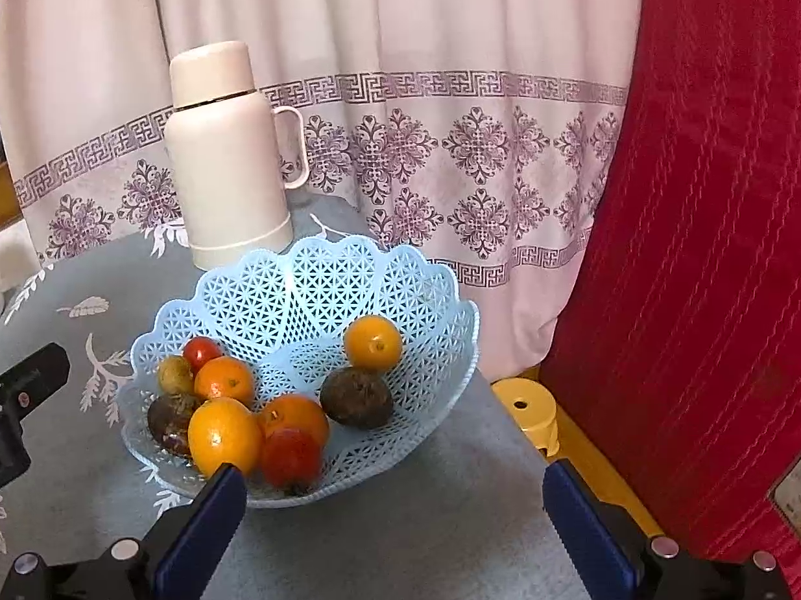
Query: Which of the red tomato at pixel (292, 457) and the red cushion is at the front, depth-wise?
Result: red tomato
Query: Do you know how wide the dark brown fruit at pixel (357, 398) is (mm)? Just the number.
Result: 40
